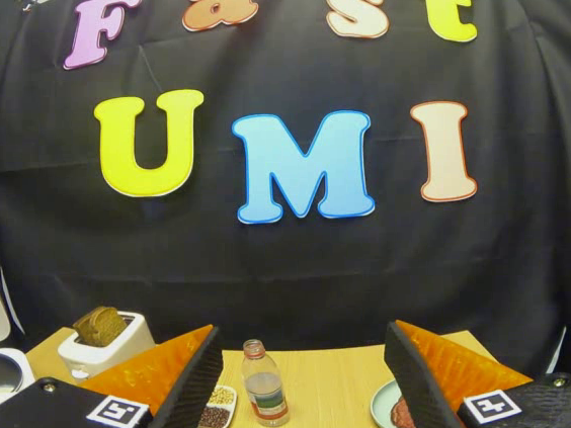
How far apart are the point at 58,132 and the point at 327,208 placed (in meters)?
0.839

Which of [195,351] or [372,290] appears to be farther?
[372,290]

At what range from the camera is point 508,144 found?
0.770 m

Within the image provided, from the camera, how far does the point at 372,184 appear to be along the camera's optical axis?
2.636 ft

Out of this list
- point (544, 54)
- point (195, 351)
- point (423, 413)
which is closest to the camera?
point (423, 413)

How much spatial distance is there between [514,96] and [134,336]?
122.2 cm

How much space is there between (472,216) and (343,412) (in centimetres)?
64.3

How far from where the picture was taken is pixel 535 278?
0.721m

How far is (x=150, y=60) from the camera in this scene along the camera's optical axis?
791 mm

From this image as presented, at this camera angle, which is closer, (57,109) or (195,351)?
(195,351)

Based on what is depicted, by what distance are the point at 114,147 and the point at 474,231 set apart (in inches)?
40.29

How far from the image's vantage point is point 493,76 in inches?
30.26

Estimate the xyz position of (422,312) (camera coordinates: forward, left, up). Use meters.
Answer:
(0.804, -0.370, -0.312)

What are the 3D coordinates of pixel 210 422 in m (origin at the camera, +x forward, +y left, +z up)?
(0.459, 0.138, -0.425)

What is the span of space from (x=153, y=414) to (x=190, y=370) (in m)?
0.029

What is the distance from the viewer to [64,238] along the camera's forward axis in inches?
32.33

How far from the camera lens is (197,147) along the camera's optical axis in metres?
0.811

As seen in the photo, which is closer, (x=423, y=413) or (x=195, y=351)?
(x=423, y=413)

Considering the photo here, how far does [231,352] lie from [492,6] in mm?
1500

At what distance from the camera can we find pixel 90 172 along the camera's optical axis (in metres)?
0.810

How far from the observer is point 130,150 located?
0.804m

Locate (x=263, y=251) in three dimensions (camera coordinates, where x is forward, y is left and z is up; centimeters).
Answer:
(82.0, 5.5, -10.8)

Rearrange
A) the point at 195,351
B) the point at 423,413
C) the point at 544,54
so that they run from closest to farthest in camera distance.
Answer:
the point at 423,413
the point at 195,351
the point at 544,54
